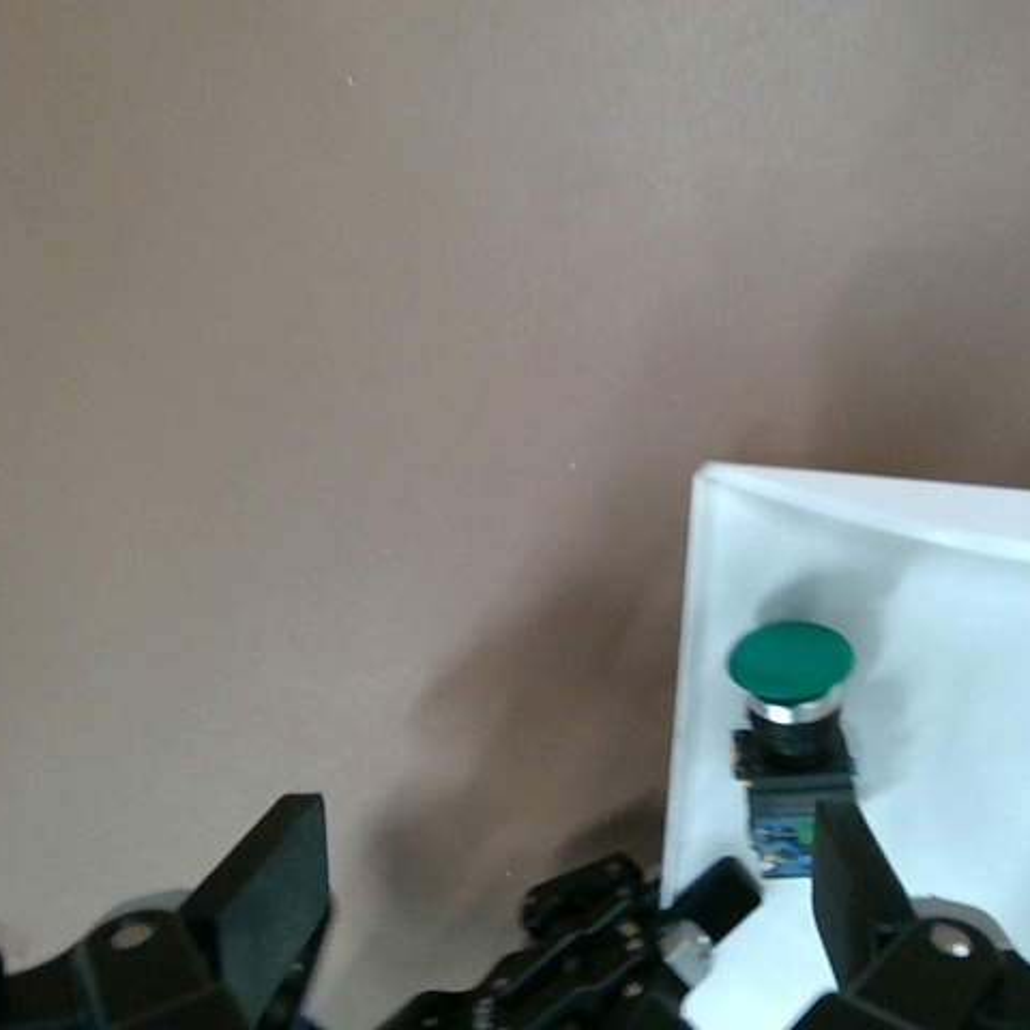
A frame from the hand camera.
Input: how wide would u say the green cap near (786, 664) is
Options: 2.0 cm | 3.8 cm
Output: 3.8 cm
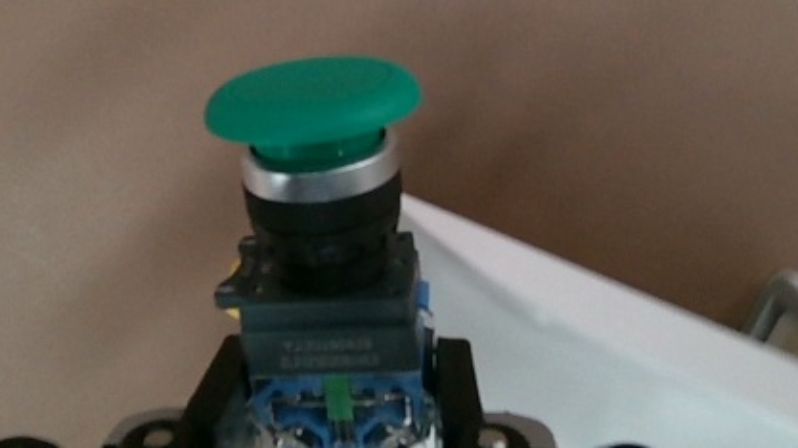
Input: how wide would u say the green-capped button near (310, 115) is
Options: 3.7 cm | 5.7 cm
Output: 3.7 cm
